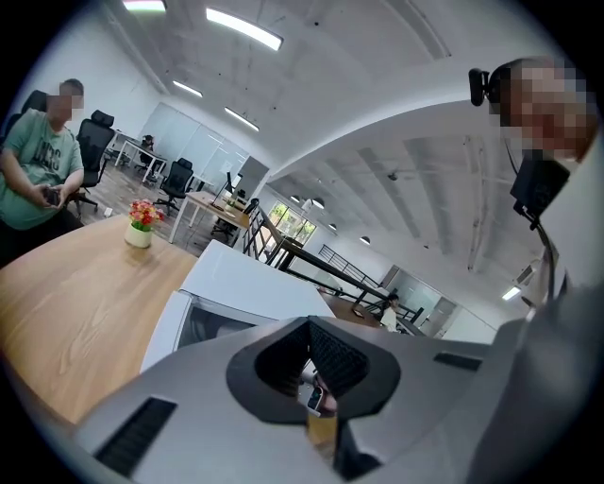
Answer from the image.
farther from viewpoint the spot at pixel (367, 343) vs the spot at pixel (208, 253)	the spot at pixel (208, 253)
farther from viewpoint the spot at pixel (293, 336) vs the spot at pixel (341, 146)	the spot at pixel (341, 146)
farther from viewpoint the spot at pixel (399, 357) vs the spot at pixel (410, 243)	the spot at pixel (410, 243)
the spot at pixel (243, 216) range from camera	93.0 in
